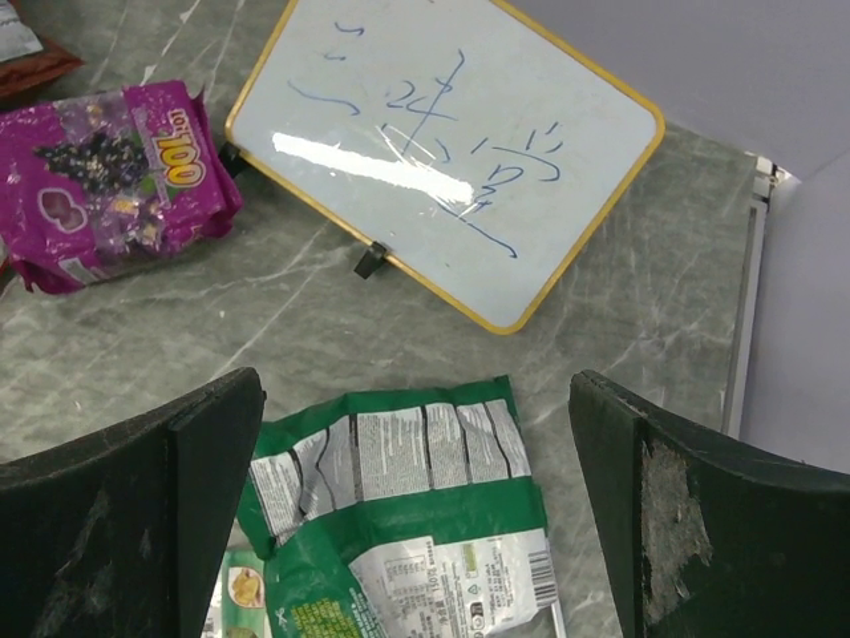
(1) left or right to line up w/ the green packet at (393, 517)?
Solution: left
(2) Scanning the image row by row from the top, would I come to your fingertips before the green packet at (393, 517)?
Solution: yes
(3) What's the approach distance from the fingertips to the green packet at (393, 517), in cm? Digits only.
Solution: 3.8
